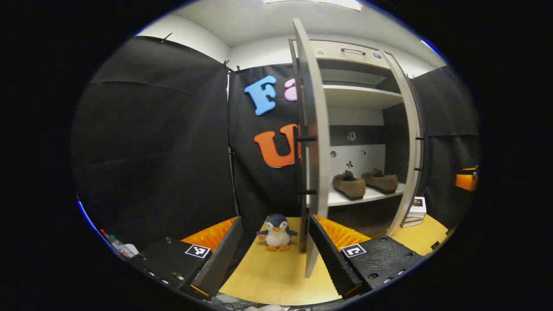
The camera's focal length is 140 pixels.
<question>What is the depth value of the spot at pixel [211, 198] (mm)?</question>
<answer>around 875 mm</answer>
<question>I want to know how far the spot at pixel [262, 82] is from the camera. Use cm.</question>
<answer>around 106.2 cm</answer>
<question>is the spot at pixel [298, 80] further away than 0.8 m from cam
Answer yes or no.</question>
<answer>no</answer>
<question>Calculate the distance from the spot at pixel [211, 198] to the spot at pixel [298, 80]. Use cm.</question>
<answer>around 95.7 cm</answer>
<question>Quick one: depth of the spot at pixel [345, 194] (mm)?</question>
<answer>around 464 mm</answer>
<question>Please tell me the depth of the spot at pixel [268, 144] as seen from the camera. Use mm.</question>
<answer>around 1096 mm</answer>
